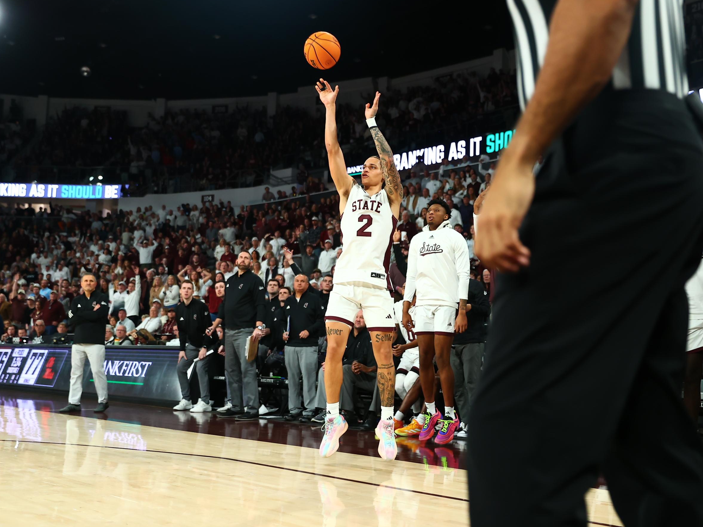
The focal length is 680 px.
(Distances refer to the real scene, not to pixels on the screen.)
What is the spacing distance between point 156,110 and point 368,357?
27.5m

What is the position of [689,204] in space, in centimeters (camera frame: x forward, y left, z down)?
(124, -62, -11)

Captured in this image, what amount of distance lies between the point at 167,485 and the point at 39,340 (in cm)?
1289

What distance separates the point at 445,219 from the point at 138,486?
461 centimetres

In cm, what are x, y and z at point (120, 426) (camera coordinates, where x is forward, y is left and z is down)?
(846, 287, 202)

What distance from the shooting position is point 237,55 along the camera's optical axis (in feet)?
93.4

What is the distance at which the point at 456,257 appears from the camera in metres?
7.60

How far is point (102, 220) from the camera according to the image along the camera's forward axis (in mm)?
28275

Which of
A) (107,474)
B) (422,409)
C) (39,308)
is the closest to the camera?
(107,474)

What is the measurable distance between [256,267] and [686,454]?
1463 cm

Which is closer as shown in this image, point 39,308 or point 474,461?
point 474,461

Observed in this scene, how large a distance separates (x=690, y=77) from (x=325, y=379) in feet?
43.2

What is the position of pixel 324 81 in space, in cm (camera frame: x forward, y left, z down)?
(577, 23, -155)

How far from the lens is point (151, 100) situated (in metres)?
33.6

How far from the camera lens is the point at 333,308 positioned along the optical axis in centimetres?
597

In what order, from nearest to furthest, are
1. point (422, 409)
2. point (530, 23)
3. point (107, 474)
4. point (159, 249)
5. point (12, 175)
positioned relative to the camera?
point (530, 23) < point (107, 474) < point (422, 409) < point (159, 249) < point (12, 175)

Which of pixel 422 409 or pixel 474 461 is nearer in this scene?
pixel 474 461

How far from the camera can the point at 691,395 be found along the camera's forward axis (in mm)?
6246

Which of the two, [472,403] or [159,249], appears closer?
[472,403]

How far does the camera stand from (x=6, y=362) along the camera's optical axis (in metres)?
15.9

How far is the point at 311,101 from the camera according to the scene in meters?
30.0

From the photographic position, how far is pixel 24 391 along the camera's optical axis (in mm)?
15034

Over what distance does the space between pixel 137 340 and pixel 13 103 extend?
24.6 meters
